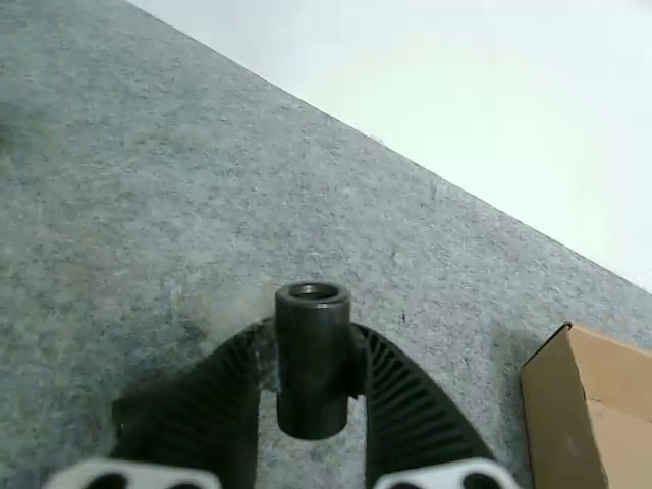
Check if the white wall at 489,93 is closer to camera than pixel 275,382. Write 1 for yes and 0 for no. 0
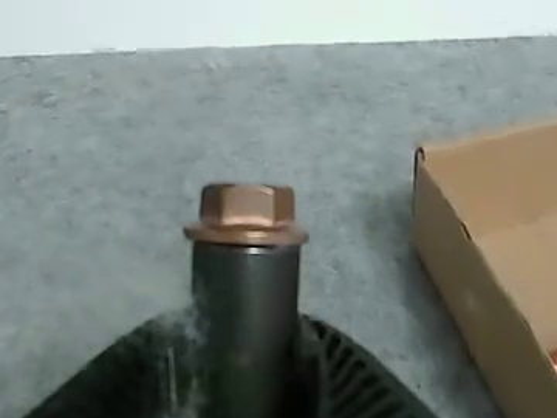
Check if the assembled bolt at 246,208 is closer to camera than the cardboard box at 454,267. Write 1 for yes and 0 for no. 1
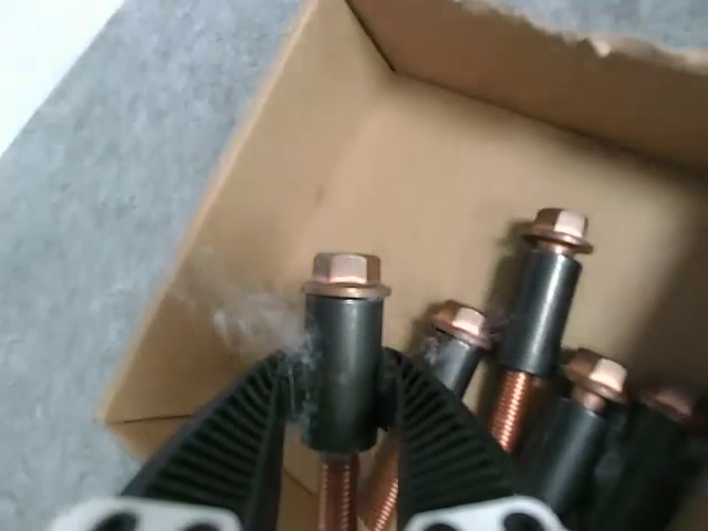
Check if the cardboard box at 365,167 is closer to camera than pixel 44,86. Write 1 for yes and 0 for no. 1
